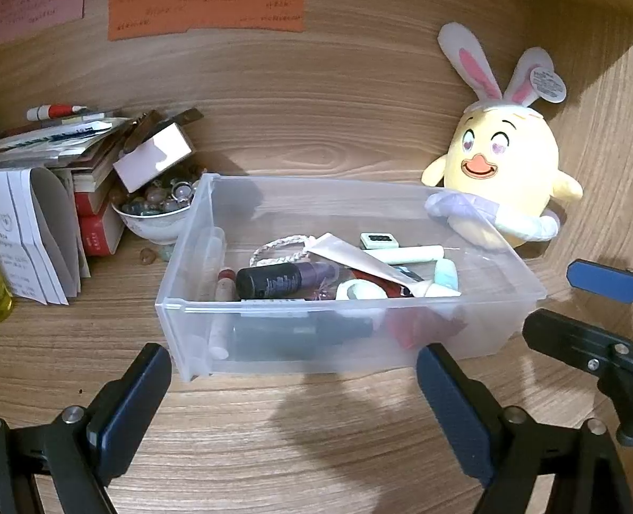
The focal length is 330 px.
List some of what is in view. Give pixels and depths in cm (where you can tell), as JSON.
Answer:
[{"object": "yellow plush chick", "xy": [502, 170], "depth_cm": 29.8}, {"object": "dark bottle", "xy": [274, 281], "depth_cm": 23.0}, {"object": "clear plastic bin", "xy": [480, 334]}]

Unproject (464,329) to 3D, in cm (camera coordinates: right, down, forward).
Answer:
(10.3, 4.9, 20.5)

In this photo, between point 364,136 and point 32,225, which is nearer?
point 32,225

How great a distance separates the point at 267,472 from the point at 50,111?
395mm

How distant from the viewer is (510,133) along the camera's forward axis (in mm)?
288

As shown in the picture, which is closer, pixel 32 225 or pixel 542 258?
pixel 32 225

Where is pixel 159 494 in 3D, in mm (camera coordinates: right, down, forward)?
(-87, 137, 133)

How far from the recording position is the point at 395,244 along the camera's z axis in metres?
0.32

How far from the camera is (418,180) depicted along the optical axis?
438mm

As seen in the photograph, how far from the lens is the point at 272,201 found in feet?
0.98

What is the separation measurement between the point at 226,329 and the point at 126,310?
0.13 meters

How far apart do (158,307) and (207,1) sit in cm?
30.3

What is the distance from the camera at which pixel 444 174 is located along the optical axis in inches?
15.20

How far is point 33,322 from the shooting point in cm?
20.5

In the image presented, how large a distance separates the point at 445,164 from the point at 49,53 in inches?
19.64

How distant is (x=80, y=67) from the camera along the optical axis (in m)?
0.24

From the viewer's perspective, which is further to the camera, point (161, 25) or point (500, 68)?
point (500, 68)

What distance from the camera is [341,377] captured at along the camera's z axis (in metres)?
0.22
